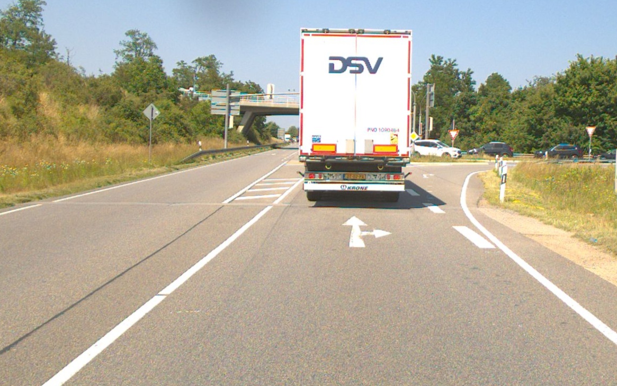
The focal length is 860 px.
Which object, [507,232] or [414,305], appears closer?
[414,305]

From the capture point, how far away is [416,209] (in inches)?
779

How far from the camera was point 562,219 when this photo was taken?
55.3 feet

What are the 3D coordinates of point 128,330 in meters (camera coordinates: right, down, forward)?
(-1.44, 1.04, 7.08)

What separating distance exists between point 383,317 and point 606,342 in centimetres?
190

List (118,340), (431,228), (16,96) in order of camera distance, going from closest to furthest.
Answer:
1. (118,340)
2. (431,228)
3. (16,96)

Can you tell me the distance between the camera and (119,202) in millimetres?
21598

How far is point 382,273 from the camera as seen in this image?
9.97 meters

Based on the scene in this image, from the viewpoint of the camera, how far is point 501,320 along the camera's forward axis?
7461 millimetres

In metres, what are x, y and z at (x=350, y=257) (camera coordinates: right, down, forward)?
(0.55, 0.81, 11.33)

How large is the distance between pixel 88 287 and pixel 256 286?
1.73 m

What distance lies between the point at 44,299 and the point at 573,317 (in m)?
4.94

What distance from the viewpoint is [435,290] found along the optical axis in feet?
29.1

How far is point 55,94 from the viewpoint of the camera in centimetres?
5592

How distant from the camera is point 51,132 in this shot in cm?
4165

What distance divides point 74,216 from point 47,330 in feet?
34.9

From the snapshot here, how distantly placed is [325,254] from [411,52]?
28.4ft

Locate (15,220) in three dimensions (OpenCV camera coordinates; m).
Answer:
(-5.46, 0.48, 16.53)

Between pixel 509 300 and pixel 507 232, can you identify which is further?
pixel 507 232

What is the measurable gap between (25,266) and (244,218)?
6.80 m

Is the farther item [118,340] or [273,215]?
[273,215]

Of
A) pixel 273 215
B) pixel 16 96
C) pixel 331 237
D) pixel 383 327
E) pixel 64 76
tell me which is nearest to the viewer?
pixel 383 327

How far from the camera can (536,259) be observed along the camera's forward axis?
1110cm
